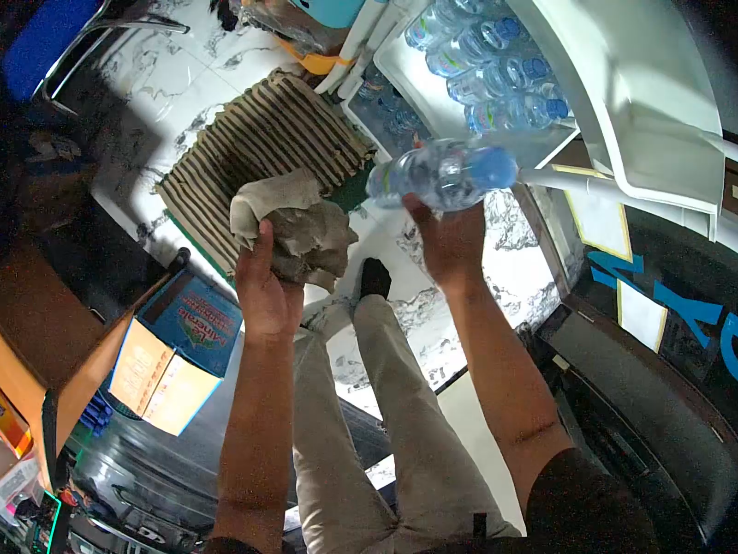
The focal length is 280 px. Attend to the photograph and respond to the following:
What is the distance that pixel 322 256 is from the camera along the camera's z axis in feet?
1.091

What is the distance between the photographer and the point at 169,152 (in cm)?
66.4

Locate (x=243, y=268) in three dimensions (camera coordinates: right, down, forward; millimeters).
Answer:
(-137, -10, 290)

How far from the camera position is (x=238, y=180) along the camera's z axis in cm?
73.2

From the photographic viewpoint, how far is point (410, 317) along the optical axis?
106.8cm

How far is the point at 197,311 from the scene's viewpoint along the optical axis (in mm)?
699

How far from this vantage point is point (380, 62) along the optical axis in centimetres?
35.0

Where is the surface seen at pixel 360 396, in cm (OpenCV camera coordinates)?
(-3.2, 52.3, 117.2)

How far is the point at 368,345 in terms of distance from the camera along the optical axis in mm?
813

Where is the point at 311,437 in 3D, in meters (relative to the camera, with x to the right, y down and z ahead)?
(-0.130, 0.377, 0.581)

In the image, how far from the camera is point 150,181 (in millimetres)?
668

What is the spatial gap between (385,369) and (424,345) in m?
0.457

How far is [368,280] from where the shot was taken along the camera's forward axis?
0.957 metres

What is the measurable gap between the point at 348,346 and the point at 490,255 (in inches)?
25.94
